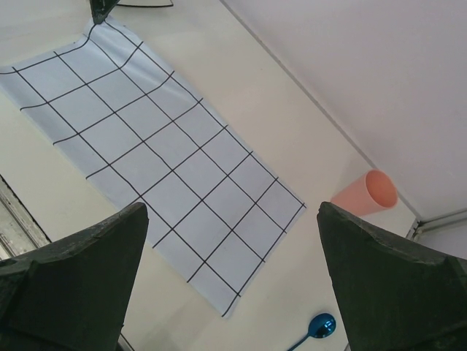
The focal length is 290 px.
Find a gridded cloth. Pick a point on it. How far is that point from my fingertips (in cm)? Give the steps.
Where the fingertips would meet: at (232, 207), depth ≈ 14.9 cm
Gridded cloth: at (132, 124), depth ≈ 57.1 cm
Forward = object depth − fingertip depth = 57.1 − 14.9 = 42.2 cm
Right of the fingertips ≈ -20.6 cm
Down from the fingertips ≈ -11.9 cm
Total distance = √(forward² + right² + down²) = √(42.2² + (-20.6)² + (-11.9)²) = 48.4 cm
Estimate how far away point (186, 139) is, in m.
0.60
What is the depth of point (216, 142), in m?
0.63
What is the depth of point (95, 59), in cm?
60.2
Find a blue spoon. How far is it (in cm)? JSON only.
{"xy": [322, 327], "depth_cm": 52.4}
